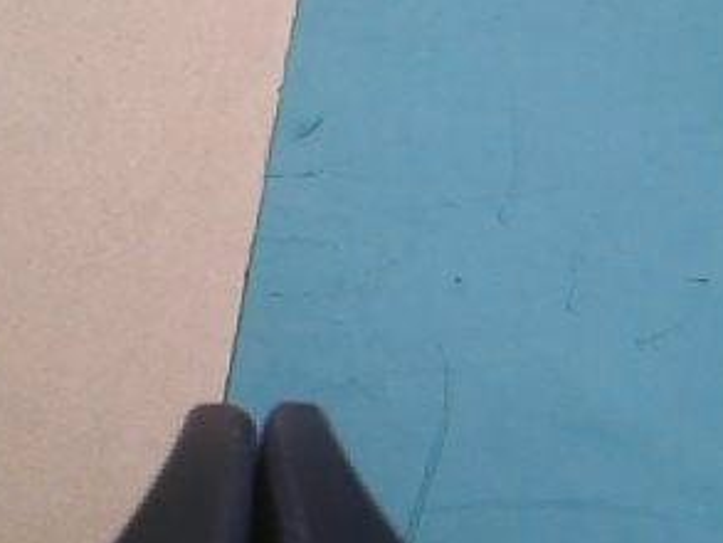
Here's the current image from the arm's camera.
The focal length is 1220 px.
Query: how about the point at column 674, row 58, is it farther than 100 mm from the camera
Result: yep
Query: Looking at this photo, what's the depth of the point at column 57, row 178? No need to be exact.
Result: about 262 mm
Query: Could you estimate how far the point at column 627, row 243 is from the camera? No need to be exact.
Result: about 270 mm
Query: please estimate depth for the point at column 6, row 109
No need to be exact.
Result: about 264 mm
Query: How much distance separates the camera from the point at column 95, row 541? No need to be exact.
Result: about 248 mm
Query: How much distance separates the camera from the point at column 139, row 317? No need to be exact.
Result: about 258 mm
